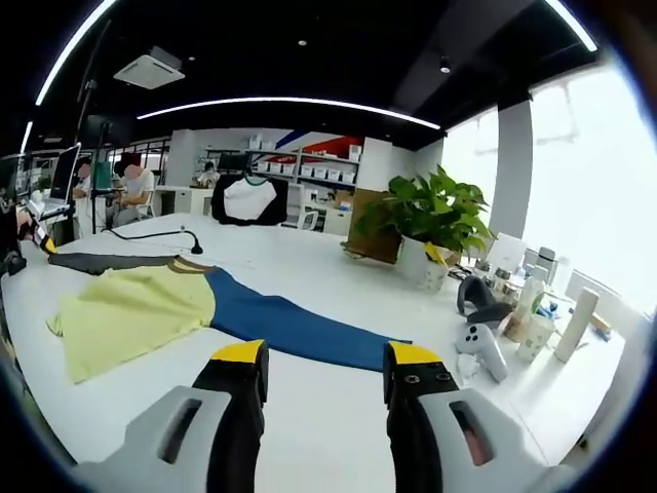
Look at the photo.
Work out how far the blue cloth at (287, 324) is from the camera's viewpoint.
0.333 metres.

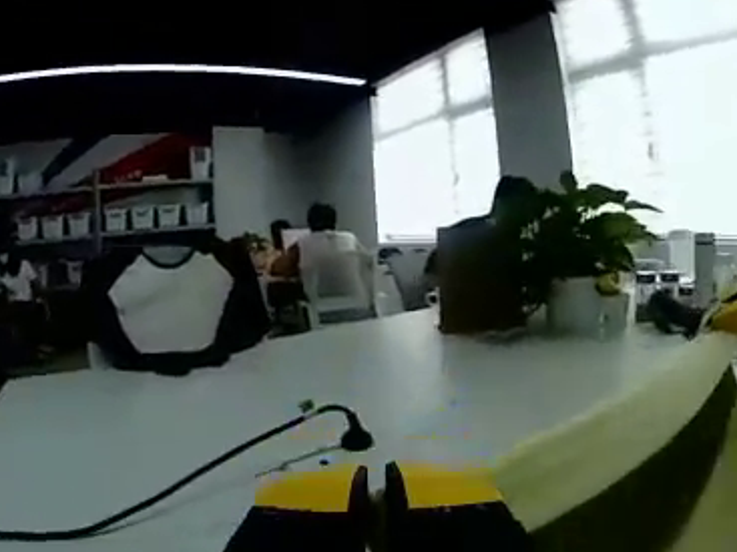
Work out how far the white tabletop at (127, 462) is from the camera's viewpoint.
0.407 metres.

